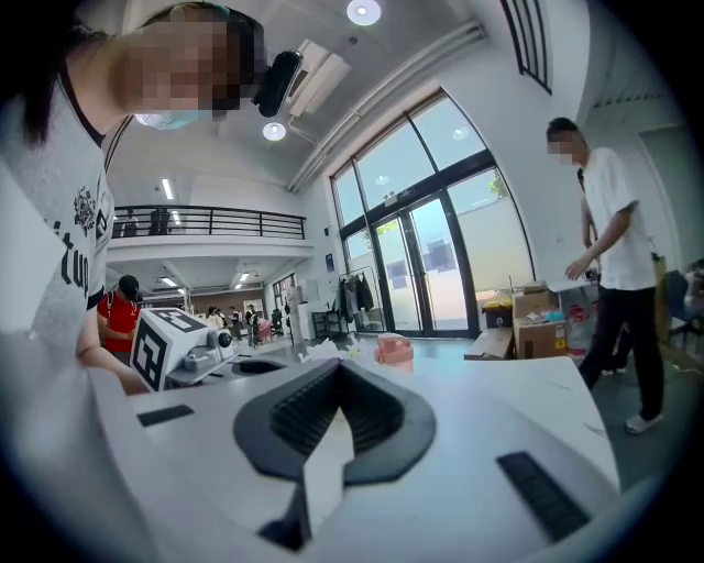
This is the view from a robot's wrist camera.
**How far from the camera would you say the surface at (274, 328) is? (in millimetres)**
5850 mm.

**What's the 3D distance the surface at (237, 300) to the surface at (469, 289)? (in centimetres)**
681.8 cm.

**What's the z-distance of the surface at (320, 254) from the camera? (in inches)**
177.3 in.

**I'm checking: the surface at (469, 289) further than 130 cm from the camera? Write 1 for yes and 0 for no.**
1

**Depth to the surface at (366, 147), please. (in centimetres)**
328.9 cm.

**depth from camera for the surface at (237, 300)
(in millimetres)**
5596 mm.

